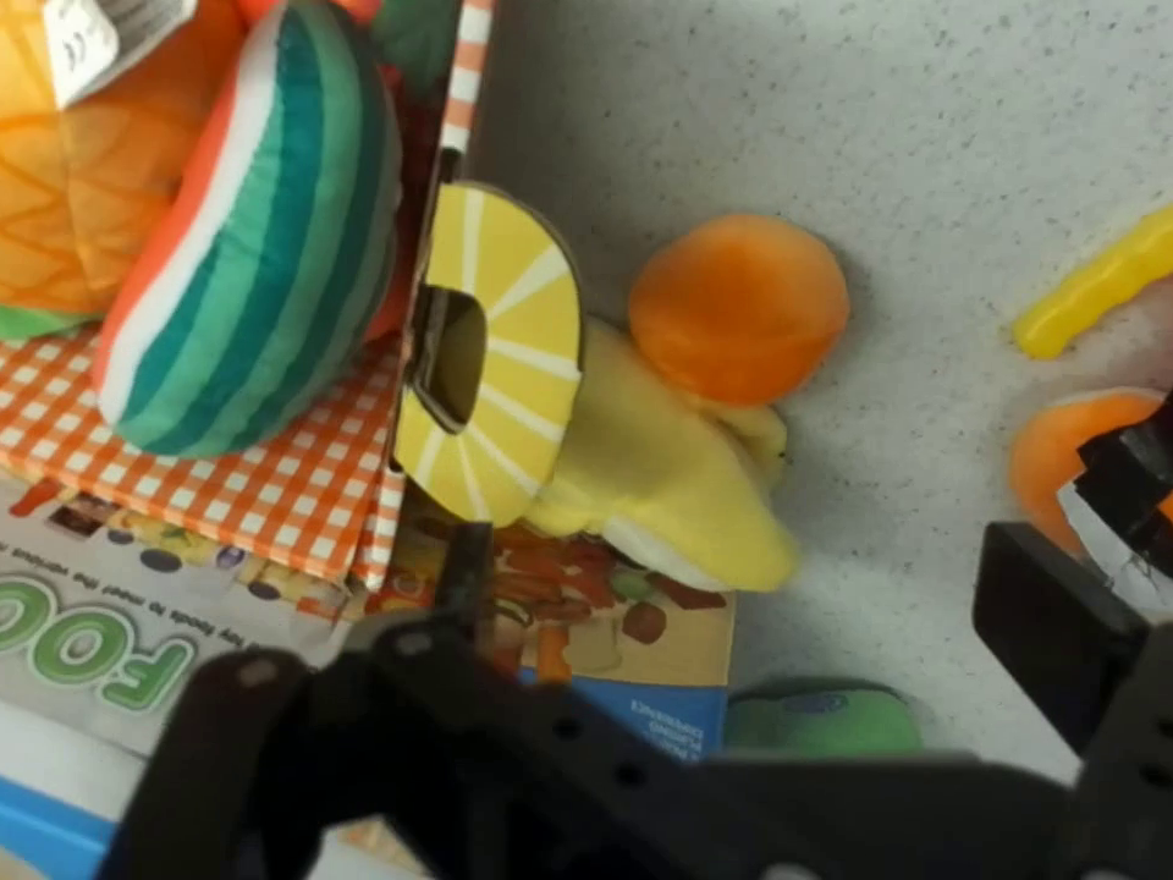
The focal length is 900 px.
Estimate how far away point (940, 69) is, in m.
0.230
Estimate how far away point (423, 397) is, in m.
0.205
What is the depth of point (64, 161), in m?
0.186
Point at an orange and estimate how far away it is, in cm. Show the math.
Position in the image: (739, 307)
Opposite edges: (667, 380), (812, 236)
Size in the image = sqrt((812 - 667)^2 + (380 - 236)^2) = 204 px
Physical size ≈ 5.5 cm
Distance = focal length * physical size / size in the image = 900 * 5.5 / 204 = 24.3 cm
